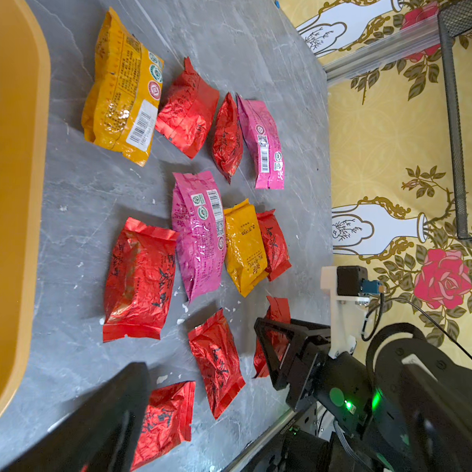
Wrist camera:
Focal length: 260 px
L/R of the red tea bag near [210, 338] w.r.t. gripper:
left
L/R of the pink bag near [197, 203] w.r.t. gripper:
left
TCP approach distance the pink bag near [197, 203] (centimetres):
19.7
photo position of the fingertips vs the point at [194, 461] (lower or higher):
higher
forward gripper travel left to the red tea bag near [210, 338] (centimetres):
15.2
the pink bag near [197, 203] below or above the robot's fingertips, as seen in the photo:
above
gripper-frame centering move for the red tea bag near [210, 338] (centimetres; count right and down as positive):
(-6.5, 15.0)
